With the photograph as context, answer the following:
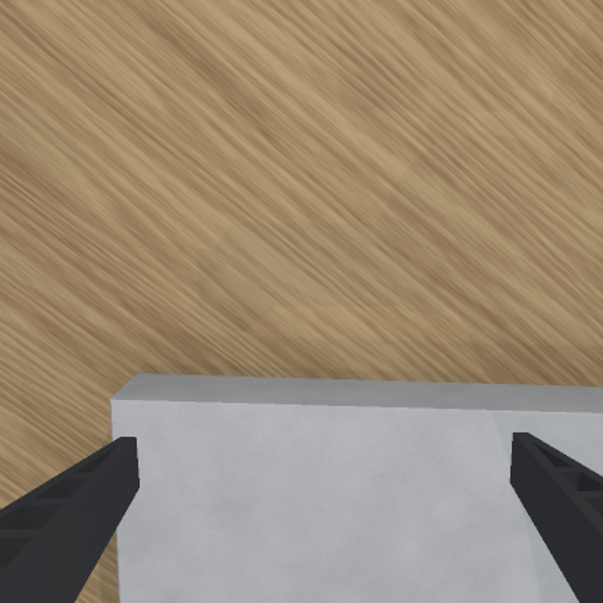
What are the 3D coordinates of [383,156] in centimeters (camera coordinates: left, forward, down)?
(-3.4, 27.3, -6.0)

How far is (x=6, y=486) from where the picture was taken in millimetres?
306

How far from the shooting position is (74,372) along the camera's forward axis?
0.295m

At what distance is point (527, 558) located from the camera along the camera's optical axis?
0.855 ft

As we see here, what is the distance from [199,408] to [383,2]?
17.6 centimetres

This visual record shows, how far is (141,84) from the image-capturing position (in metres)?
0.273

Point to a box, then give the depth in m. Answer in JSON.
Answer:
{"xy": [372, 543], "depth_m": 0.262}

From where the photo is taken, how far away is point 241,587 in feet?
0.880

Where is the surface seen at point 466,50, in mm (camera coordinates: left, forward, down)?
(-67, 265, -101)

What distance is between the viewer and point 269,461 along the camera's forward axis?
258 mm

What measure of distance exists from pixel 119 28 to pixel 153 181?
0.196ft

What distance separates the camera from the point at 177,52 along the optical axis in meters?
0.270

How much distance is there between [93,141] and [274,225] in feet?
0.265

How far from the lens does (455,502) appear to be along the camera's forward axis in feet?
0.846

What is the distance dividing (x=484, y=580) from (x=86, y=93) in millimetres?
259
